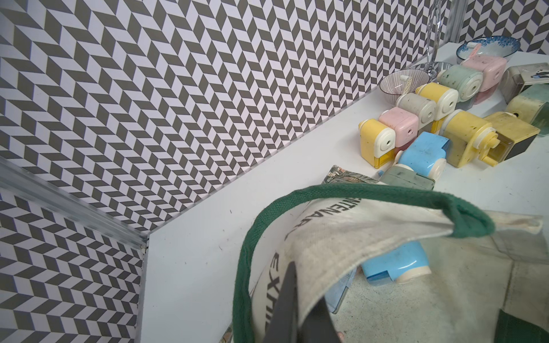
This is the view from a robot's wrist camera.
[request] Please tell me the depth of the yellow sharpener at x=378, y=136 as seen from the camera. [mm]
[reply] around 408 mm
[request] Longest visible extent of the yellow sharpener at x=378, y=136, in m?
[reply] around 0.105 m
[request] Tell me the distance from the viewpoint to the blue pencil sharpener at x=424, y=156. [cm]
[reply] around 36.3 cm
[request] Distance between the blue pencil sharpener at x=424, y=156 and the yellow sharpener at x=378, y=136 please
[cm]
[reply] around 9.0 cm
